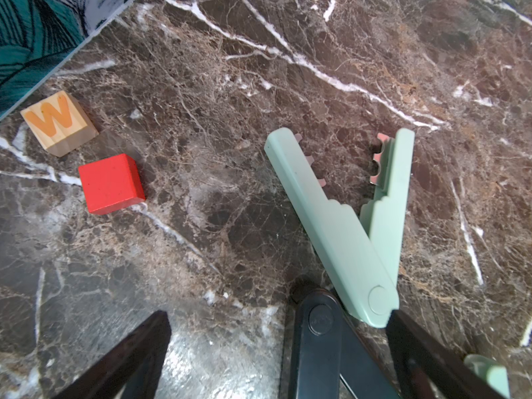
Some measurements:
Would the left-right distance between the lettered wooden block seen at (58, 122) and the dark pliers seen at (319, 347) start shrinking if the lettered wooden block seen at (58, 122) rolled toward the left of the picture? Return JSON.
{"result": "no"}
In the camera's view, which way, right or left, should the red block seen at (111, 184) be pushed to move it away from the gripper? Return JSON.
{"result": "left"}
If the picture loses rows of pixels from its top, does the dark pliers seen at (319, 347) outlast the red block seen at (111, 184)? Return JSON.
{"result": "yes"}
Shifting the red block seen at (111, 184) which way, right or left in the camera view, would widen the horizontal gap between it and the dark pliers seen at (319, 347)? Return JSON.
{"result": "left"}
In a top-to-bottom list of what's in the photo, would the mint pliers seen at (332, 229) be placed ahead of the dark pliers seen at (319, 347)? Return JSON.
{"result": "yes"}
